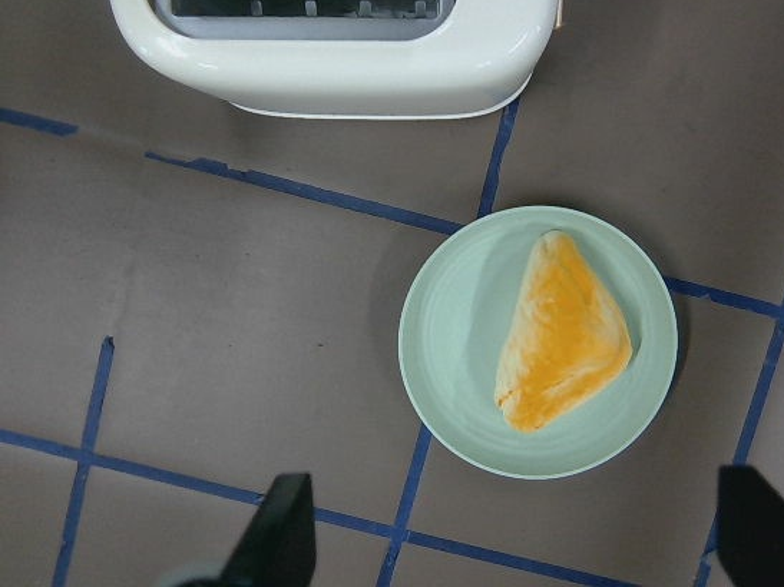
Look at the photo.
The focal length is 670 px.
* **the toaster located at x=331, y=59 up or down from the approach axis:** up
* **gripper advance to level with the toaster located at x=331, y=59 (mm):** 175
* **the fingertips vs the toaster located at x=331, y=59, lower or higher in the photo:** lower
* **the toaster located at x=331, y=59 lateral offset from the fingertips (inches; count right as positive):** -2.9
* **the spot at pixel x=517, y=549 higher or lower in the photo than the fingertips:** lower
